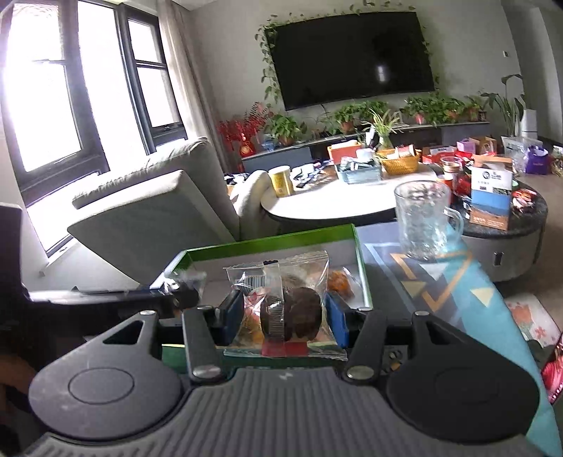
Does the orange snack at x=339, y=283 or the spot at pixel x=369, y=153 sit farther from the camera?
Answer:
the spot at pixel x=369, y=153
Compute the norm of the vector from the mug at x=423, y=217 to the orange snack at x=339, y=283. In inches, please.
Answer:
5.6 inches
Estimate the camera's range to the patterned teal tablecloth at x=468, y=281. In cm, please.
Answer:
27.4 centimeters
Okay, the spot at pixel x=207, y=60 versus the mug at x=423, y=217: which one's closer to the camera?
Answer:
the mug at x=423, y=217
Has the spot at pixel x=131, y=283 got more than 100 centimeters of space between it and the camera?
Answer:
yes
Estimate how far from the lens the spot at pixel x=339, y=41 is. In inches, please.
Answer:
76.6 inches
